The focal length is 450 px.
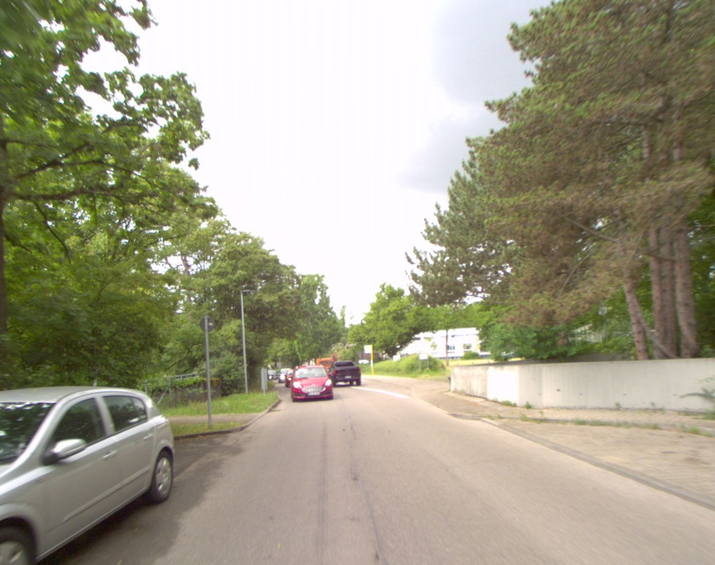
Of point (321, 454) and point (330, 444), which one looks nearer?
point (321, 454)

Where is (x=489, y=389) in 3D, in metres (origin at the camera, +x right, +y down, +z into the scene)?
(4.07, 3.34, 13.71)

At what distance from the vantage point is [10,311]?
27.0 ft

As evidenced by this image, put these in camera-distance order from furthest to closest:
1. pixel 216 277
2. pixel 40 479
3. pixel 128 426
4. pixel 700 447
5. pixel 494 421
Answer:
pixel 216 277 → pixel 494 421 → pixel 700 447 → pixel 128 426 → pixel 40 479

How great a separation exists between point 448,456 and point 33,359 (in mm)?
8324

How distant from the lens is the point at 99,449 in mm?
3855

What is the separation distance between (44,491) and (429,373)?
116ft

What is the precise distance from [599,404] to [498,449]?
3.89 m

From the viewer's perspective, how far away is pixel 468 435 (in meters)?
9.46

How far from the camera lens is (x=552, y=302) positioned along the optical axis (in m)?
10.2

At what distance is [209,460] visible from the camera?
7690 mm

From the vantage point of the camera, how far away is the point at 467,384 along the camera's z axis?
15873mm

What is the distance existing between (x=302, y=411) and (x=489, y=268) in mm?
16480

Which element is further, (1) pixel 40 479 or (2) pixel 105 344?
(2) pixel 105 344

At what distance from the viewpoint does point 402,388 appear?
2559cm

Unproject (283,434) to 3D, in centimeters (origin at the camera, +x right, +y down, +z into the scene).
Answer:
(-187, 380, 1068)

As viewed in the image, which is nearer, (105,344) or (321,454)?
(321,454)

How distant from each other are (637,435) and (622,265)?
3.28 metres

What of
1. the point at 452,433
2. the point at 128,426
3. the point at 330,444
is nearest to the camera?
the point at 128,426

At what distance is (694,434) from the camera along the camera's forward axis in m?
7.68

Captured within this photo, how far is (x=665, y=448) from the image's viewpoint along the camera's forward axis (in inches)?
285

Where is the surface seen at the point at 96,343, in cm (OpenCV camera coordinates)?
(-617, 142, 1009)

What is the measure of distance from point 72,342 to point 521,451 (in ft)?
29.9
